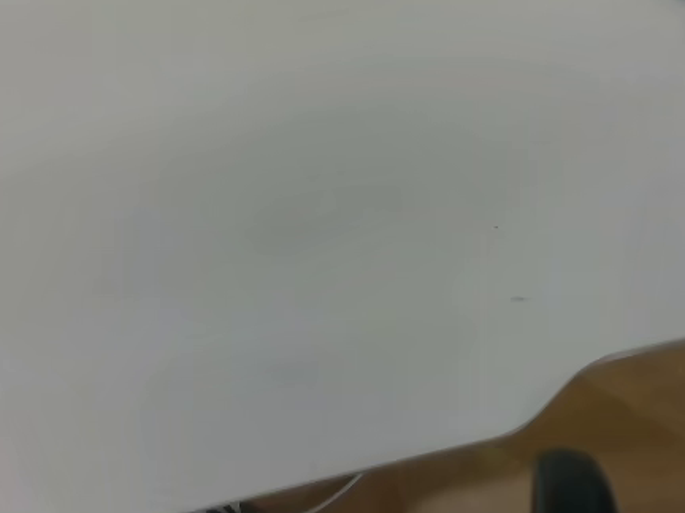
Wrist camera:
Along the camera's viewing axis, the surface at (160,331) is 18.1 in out.
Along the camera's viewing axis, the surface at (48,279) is 18.5 in out.
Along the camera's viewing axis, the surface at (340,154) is 18.8 in out.
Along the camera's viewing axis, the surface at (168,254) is 18.5 in out.
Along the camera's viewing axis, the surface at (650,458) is 46.1 in out.
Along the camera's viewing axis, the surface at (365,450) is 17.2 in out.
